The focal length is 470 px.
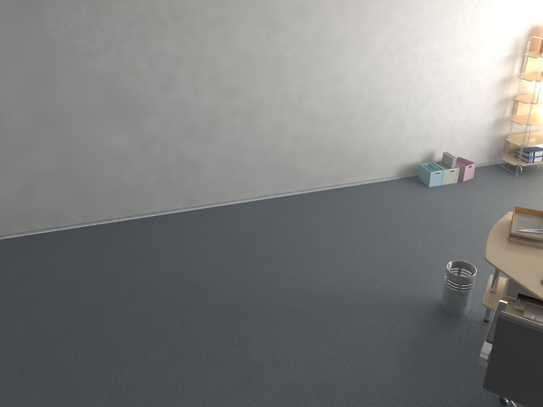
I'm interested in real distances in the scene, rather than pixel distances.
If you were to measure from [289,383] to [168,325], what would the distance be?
1075 millimetres

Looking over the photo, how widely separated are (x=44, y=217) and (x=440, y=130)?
14.8 feet

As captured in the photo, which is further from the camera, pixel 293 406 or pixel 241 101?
pixel 241 101

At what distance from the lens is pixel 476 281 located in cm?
397

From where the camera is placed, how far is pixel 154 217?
16.8 feet

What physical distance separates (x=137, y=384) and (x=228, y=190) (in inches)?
101

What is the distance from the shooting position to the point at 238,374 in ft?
10.5

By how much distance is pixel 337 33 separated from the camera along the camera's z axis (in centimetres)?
480

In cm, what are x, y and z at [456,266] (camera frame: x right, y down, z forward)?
(141, 48, 363)

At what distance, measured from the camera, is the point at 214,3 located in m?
4.39

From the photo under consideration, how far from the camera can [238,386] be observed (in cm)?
309

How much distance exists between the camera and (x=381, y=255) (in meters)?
4.34

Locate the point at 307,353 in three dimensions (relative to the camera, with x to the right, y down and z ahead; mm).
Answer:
(255, 1053, 3322)

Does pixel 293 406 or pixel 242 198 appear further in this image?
pixel 242 198

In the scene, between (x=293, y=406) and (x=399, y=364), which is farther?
(x=399, y=364)

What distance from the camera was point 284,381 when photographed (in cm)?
311

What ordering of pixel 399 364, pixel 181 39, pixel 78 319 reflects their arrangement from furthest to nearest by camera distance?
1. pixel 181 39
2. pixel 78 319
3. pixel 399 364

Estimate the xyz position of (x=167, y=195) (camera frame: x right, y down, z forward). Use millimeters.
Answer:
(-1123, -87, 5132)

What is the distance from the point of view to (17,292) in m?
4.07

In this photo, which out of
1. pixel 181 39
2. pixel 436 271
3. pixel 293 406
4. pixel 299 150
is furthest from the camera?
pixel 299 150

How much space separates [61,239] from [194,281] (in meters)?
1.65

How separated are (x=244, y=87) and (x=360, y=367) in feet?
9.59

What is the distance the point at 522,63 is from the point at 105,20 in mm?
4562
